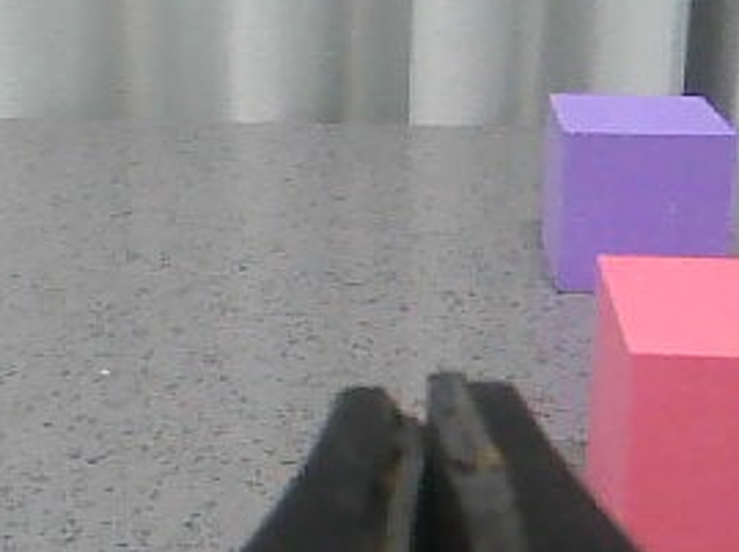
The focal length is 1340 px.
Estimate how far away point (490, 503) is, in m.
0.096
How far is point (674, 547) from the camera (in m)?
0.294
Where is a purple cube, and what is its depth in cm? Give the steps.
Position in the image: (641, 166)
Opposite edges: (546, 191), (733, 196)
Span in pixels = √((733 - 546)² + (196 - 191)²) = 187 px
Physical span ≈ 6.5 cm
Distance = focal length · physical span / span in pixels = 1340 · 6.5 / 187 = 46.6 cm
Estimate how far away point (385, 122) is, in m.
0.733
